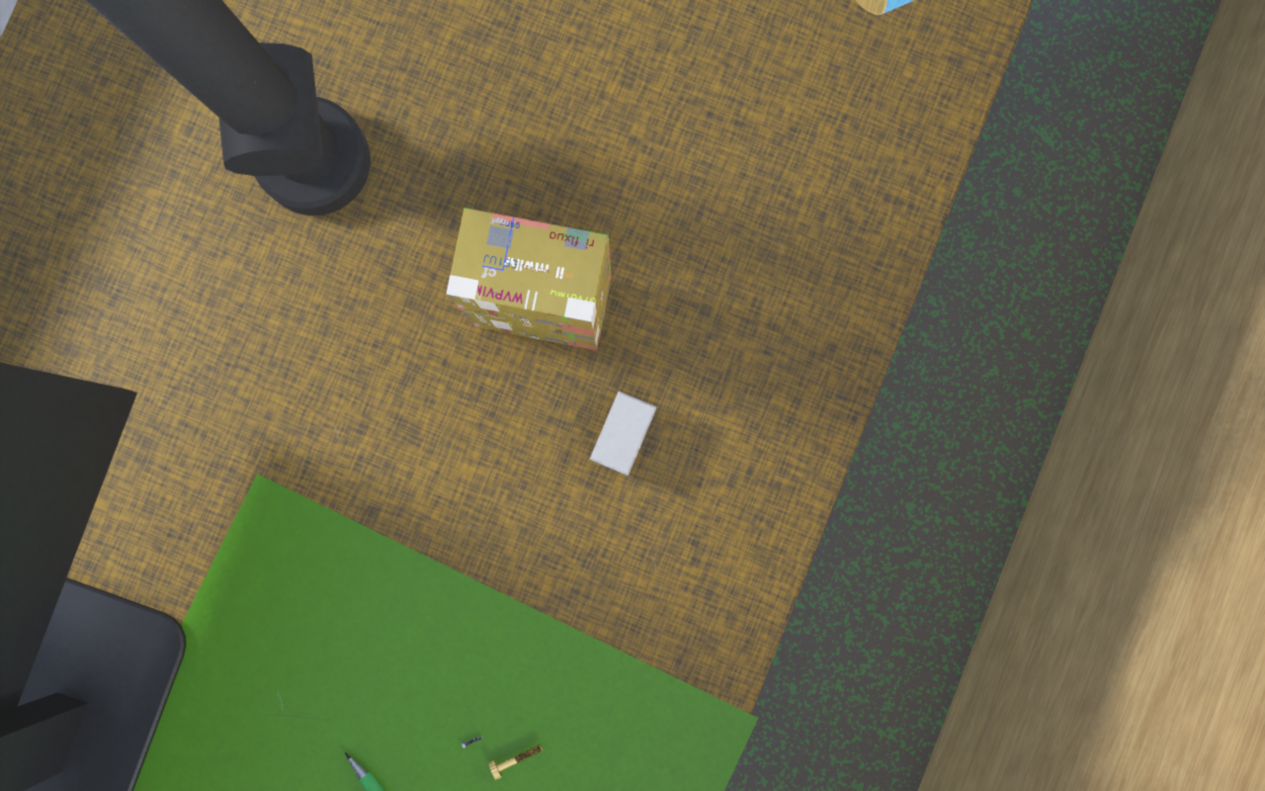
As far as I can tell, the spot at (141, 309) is 103.9 centimeters from the camera.
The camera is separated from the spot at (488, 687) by 101.7 centimeters.
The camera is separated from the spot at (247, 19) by 105.7 centimeters.
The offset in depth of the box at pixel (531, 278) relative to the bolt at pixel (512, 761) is -13.9 centimeters.
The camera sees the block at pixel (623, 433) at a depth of 99.8 centimeters.
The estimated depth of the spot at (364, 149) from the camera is 102.0 centimeters.
